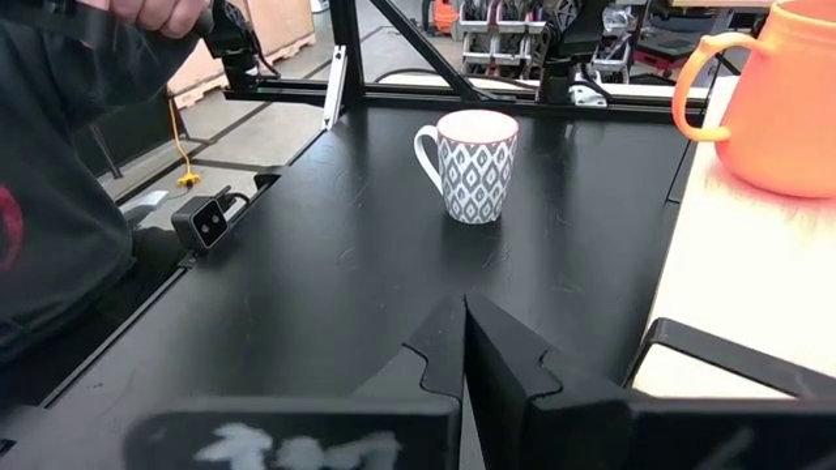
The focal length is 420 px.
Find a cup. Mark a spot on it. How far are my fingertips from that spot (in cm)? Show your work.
Where the fingertips would meet: pixel (459, 307), depth: about 10.9 cm
Cup: pixel (474, 135), depth: about 41.5 cm
Forward = object depth - fingertip depth = 41.5 - 10.9 = 30.6 cm
Right of the fingertips: about 4.5 cm
Down from the fingertips: about -11.9 cm
Distance = sqrt(forward^2 + right^2 + down^2) = sqrt(30.6^2 + 4.5^2 + (-11.9)^2) = 33.1 cm
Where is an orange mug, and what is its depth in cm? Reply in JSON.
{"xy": [773, 137], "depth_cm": 22.3}
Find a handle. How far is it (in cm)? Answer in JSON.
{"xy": [427, 131], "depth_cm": 43.4}
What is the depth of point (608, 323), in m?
0.353
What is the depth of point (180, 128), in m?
2.805
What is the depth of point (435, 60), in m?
0.694
